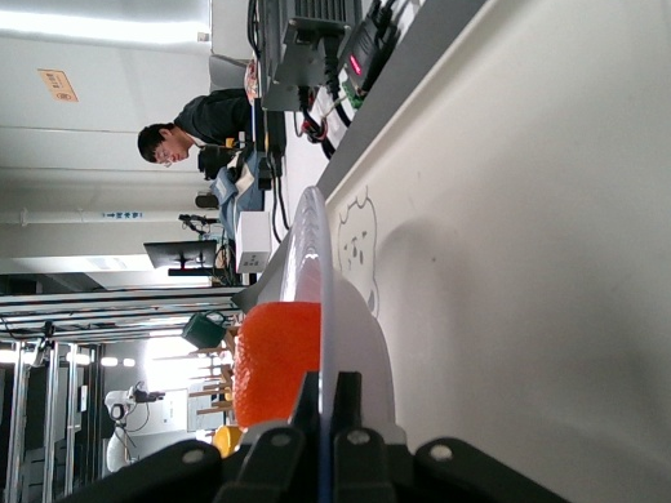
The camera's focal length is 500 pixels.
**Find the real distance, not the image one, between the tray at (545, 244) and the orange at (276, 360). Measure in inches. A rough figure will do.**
4in

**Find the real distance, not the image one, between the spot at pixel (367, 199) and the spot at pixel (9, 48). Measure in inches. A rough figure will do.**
152in

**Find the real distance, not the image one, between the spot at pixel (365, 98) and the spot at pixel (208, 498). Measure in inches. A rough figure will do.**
12in

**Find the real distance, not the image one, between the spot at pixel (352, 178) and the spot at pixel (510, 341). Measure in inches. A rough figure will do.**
8in

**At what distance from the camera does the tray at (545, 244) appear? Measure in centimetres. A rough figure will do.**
16cm

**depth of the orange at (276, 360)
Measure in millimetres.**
199mm

